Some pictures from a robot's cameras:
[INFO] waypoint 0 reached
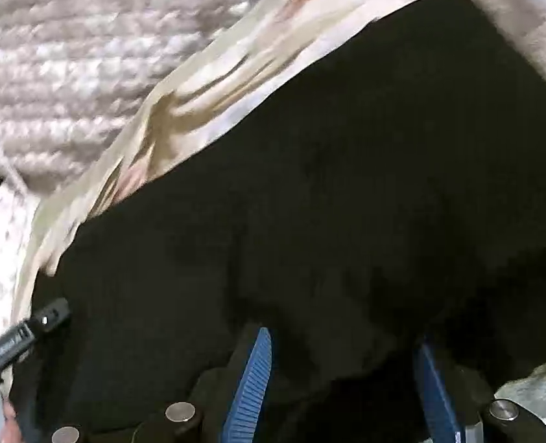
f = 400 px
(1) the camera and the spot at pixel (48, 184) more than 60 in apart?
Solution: No.
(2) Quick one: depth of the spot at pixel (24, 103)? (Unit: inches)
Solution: ~22.2 in.
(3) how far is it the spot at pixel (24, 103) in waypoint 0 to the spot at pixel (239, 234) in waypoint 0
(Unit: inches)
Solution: ~23.8 in.
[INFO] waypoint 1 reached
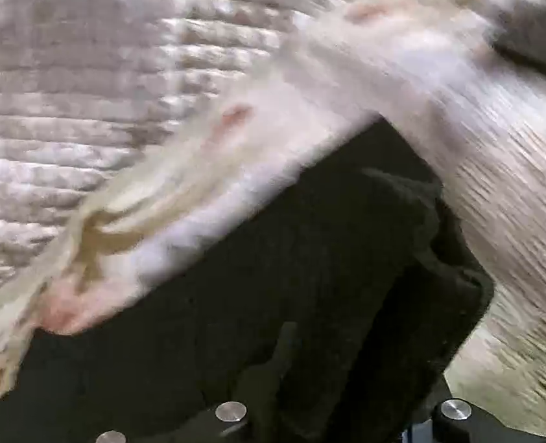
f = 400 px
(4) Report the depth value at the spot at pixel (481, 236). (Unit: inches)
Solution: ~5.4 in.
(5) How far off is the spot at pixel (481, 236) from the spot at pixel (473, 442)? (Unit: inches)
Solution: ~3.7 in.
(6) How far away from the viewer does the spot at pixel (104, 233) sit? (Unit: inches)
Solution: ~15.8 in.
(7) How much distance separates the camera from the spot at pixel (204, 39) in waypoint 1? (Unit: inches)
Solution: ~18.4 in.
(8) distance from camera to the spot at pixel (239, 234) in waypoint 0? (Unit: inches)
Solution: ~7.1 in.
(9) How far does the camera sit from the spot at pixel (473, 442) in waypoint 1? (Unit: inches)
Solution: ~2.4 in.
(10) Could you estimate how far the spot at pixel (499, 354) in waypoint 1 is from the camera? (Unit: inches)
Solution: ~4.4 in.
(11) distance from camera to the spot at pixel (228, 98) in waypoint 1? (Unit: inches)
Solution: ~16.6 in.
